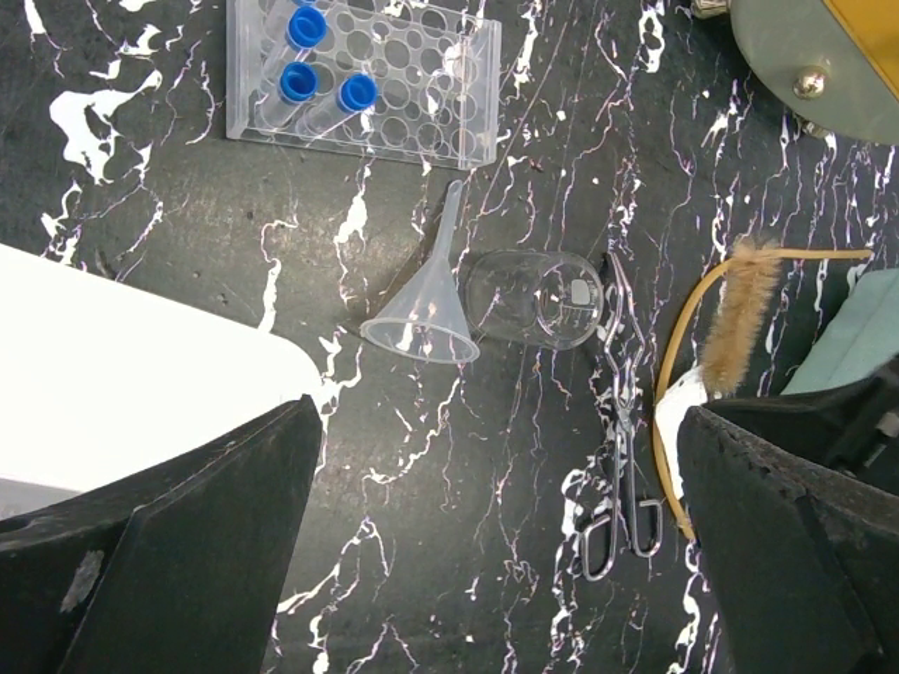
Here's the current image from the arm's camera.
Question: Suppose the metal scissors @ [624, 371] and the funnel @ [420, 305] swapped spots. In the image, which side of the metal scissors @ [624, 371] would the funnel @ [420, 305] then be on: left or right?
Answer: Right.

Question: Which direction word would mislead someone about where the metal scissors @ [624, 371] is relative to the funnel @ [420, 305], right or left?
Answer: Left.

